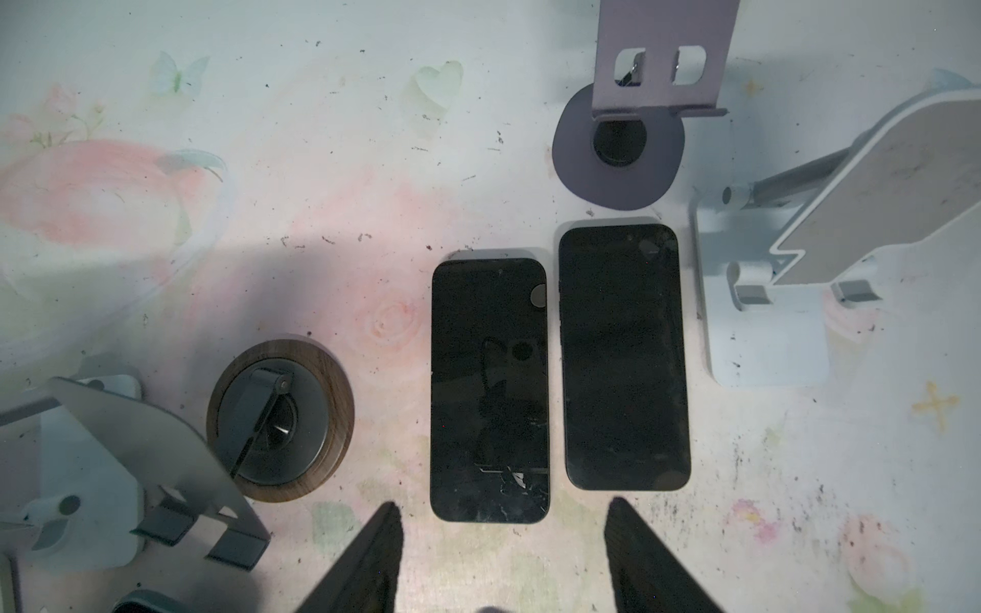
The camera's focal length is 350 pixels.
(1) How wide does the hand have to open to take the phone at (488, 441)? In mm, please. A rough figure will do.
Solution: 72 millimeters.
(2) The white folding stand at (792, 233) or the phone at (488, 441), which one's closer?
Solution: The white folding stand.
